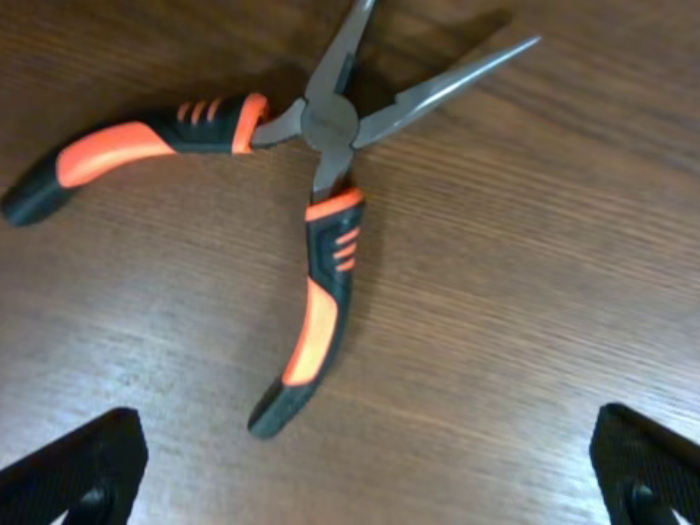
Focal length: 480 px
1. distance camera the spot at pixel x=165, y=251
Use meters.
approx. 0.165 meters
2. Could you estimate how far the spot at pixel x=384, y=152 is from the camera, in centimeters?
approx. 14.6 centimeters
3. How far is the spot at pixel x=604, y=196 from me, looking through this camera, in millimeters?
approx. 141 millimeters
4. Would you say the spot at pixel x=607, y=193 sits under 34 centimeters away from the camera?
yes
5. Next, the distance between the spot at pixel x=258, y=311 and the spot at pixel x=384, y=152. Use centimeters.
approx. 6.9 centimeters
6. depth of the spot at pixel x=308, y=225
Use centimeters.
approx. 13.9 centimeters
